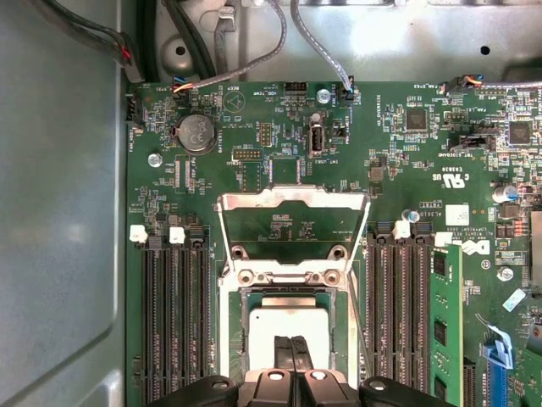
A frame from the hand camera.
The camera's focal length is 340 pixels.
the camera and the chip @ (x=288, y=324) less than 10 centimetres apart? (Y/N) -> N
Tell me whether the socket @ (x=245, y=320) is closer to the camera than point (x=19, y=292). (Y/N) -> N
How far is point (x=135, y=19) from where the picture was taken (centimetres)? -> 20 centimetres
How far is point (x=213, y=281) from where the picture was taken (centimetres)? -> 18 centimetres
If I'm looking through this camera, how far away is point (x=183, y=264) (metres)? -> 0.18 metres
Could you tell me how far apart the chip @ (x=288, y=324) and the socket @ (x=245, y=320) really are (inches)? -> 1 inch
